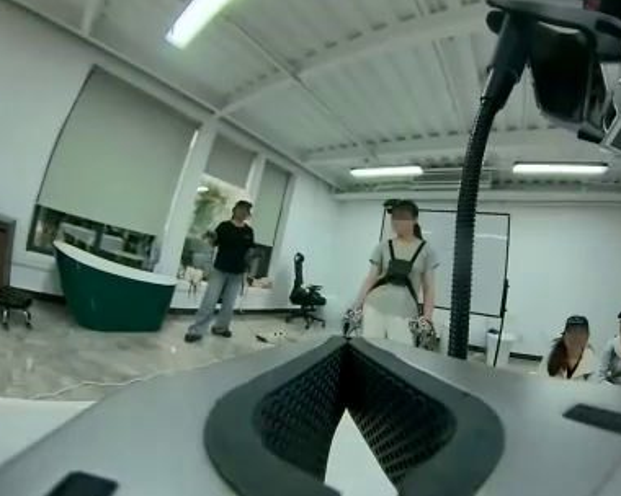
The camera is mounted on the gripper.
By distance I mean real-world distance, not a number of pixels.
How far is pixel (322,147) to pixel (286,154)? Roughly is fine.
Answer: 60 centimetres.
what depth is pixel (464,74) at
Roughly is fine.
Answer: 158 centimetres.
Depth reading at pixel (322,147)? Roughly is fine.
Answer: 380 centimetres.
quick check: pixel (437,5) or pixel (128,155) closer to cam?
Answer: Pixel (437,5).
Is pixel (337,128) farther from the camera than pixel (286,154), or is it the other way around?
Answer: Pixel (286,154).
Work out how far pixel (156,201) is from the camera's viewpoint. Roughly is fine.
Answer: 287 centimetres.
